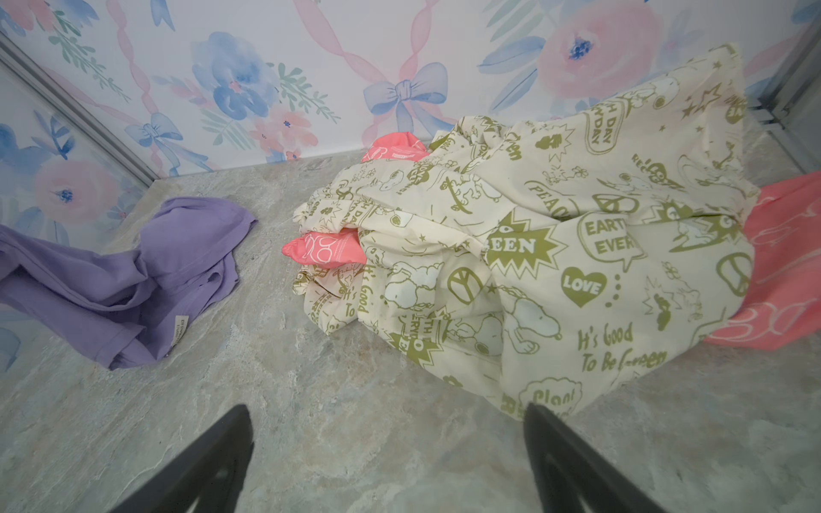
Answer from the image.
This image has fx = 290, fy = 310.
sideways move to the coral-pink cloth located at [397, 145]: Right: 2 cm.
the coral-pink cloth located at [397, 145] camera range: 42 cm.
